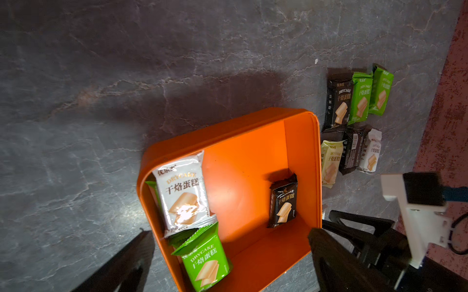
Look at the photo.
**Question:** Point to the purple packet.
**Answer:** I can't spot any purple packet.

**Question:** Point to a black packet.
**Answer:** (283, 202)

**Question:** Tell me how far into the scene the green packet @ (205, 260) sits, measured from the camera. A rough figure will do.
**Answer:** 0.18 m

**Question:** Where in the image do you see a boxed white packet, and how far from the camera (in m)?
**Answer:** (183, 195), 0.16 m

